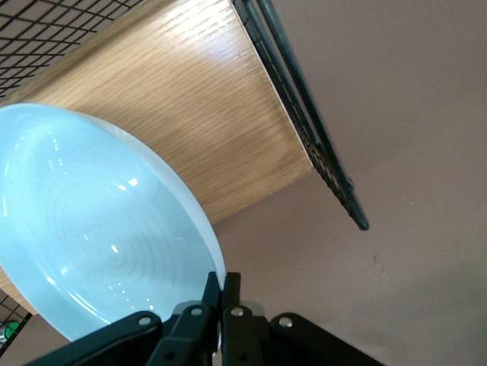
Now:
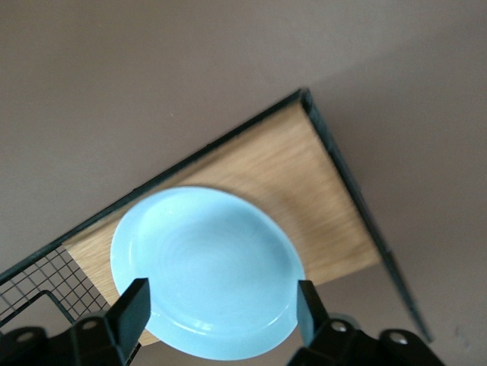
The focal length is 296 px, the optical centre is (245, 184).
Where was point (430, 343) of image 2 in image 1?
[352, 273]
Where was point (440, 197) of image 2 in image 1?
[363, 124]
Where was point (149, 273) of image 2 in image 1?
[25, 215]
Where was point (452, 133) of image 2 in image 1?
[374, 54]
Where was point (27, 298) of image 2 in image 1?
out of view
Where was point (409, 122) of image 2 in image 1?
[333, 41]
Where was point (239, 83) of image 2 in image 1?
out of view
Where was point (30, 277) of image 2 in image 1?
out of view
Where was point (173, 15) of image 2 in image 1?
out of view
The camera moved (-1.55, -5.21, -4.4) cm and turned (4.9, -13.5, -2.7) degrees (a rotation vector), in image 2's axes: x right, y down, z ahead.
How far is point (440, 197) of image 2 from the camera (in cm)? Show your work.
In image 1: (363, 124)
Lens distortion: small
Without the rotation = (363, 124) rotated by (-4.9, 13.5, 2.7) degrees = (454, 152)
Disparity in y = 152 - 197 = -45 px
Pixels from centre = 152 - 184 = -32 px
Depth = (focal length * move down - pixels from centre * move ahead) / disparity = (296 * (-5.21) - (-32) * (-4.4)) / (-45) = (-1542.16 - 140.8) / (-45) = -1682.96 / (-45) = 37.4 cm
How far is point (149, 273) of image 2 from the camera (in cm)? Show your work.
In image 1: (25, 215)
Lens distortion: small
Without the rotation = (25, 215) rotated by (-4.9, 13.5, 2.7) degrees = (115, 228)
Disparity in y = 228 - 273 = -45 px
Pixels from centre = 228 - 184 = 44 px
Depth = (focal length * move down - pixels from centre * move ahead) / disparity = (296 * (-5.21) - 44 * (-4.4)) / (-45) = (-1542.16 - (-193.6)) / (-45) = -1348.56 / (-45) = 30.0 cm
